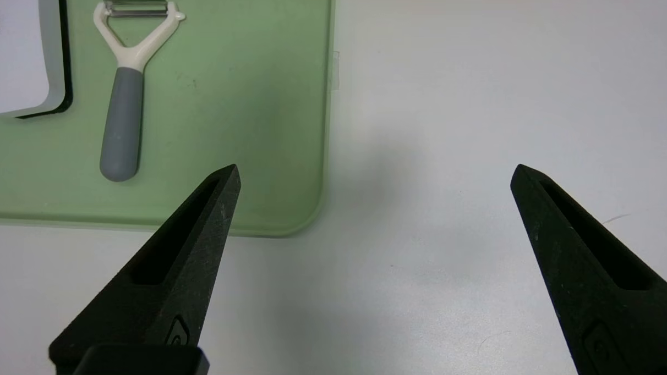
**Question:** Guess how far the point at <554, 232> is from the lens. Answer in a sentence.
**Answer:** The point at <554, 232> sits about 9.0 centimeters away.

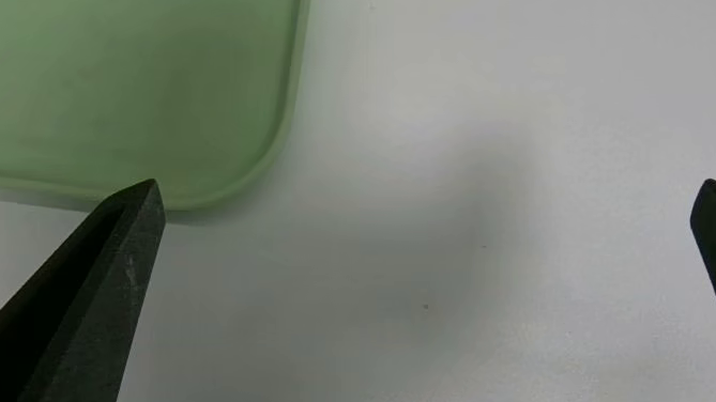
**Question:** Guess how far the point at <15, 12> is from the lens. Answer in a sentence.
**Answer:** The point at <15, 12> sits about 22.9 centimeters away.

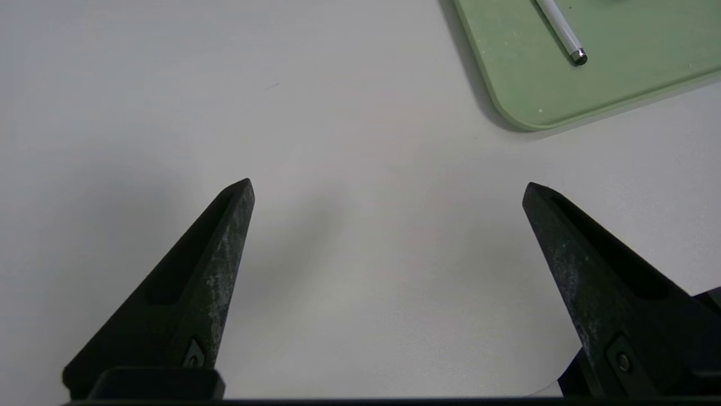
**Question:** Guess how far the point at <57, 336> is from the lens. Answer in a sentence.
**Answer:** The point at <57, 336> sits about 24.0 centimeters away.

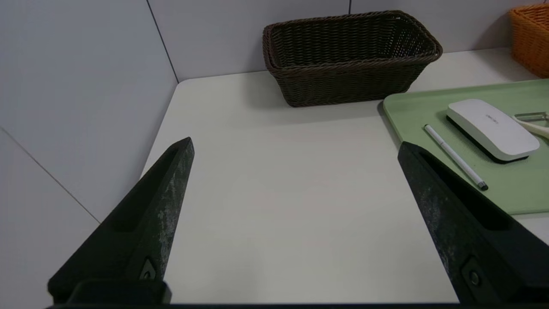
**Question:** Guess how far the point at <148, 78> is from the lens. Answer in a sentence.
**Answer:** The point at <148, 78> sits about 52.2 centimeters away.

